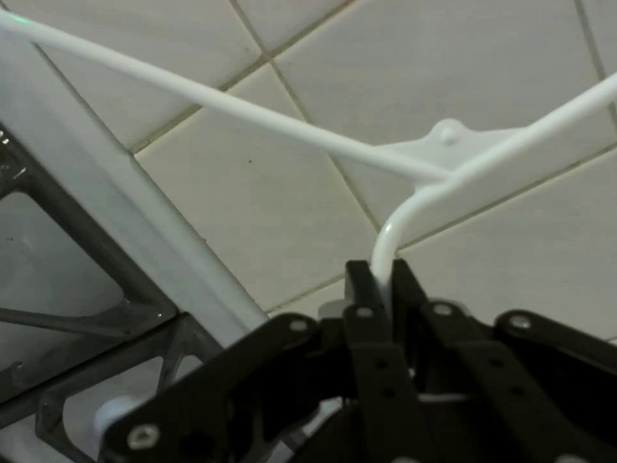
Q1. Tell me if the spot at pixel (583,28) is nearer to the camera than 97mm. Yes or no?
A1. No.

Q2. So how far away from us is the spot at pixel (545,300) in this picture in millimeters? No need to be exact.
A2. Somewhere near 253mm.

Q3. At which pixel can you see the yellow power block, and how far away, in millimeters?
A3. I can't answer that: there isn't a yellow power block in the photo.

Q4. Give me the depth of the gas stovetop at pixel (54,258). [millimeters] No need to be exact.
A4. It's 284mm away.

